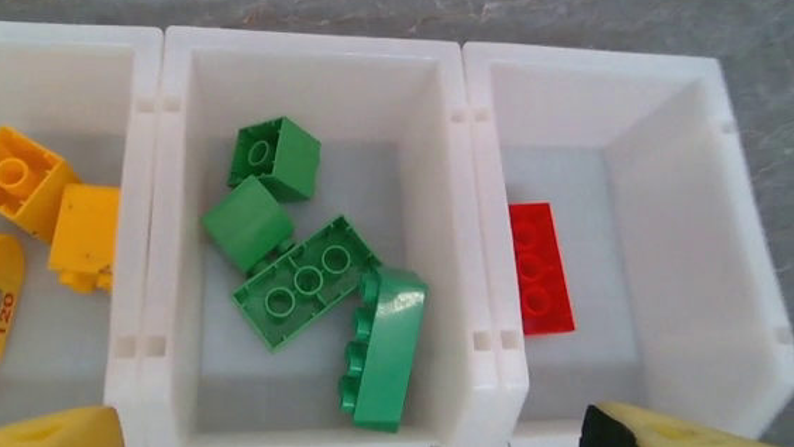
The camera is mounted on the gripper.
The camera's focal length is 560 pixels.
Fill the blank with left or right so the sentence is incorrect for the camera view: 'The gripper is not to the ___ of the red plastic brick at <546, 306>.'
left
For someone standing behind the camera and facing the same way, is the green plastic brick at <320, 271> to their left or right of the red plastic brick at <546, 306>?
left
